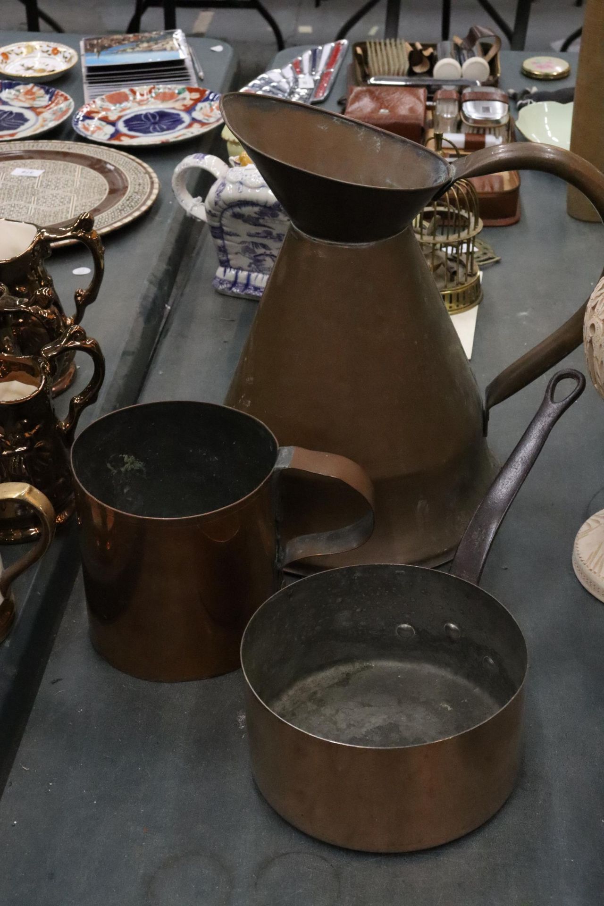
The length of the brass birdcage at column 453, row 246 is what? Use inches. 6.7 inches
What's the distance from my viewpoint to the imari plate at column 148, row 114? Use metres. 1.959 metres
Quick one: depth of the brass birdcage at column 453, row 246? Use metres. 1.544 metres
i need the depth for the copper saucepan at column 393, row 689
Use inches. 44.2 inches
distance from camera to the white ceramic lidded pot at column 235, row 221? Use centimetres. 150.9 centimetres
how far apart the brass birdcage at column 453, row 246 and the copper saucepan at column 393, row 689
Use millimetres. 575 millimetres
